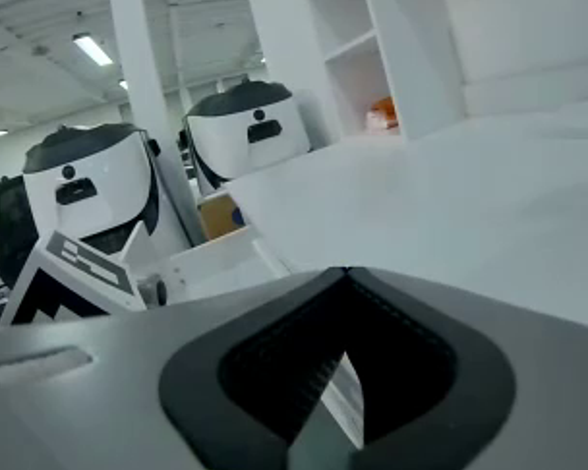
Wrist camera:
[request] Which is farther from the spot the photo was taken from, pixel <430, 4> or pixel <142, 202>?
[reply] pixel <142, 202>
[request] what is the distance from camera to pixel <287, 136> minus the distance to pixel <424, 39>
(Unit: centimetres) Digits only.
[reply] 77.6
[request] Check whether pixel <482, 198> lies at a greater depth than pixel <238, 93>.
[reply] No
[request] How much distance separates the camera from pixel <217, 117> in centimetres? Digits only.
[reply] 117.3
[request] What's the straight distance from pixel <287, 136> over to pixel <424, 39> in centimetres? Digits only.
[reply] 83.8
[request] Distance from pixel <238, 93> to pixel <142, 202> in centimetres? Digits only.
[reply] 60.0
